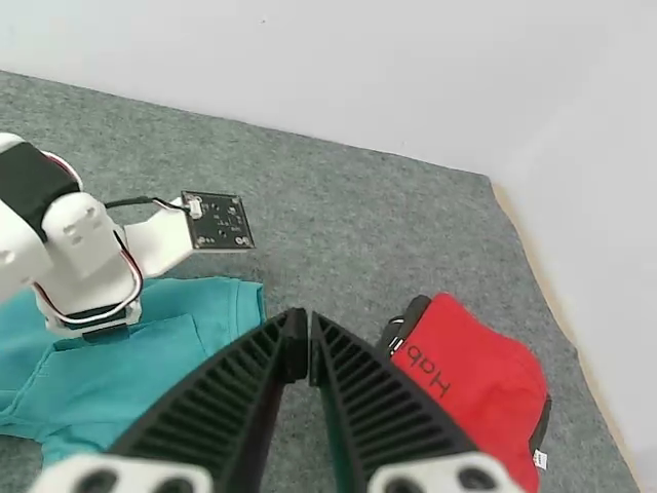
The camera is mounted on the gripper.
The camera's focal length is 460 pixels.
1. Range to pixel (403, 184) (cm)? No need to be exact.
Along the camera's viewing axis, pixel (403, 184) is 63 centimeters out.
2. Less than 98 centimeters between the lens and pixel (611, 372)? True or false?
true
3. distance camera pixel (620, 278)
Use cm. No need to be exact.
Pixel (620, 278) appears at a camera distance of 53 centimeters.
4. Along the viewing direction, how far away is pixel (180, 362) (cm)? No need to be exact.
From the viewpoint of this photo, pixel (180, 362) is 36 centimeters away.
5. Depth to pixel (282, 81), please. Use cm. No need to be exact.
Measured from the camera, pixel (282, 81) is 55 centimeters away.
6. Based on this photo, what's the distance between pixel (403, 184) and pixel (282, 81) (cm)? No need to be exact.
Taking depth into account, pixel (403, 184) and pixel (282, 81) are 21 centimeters apart.
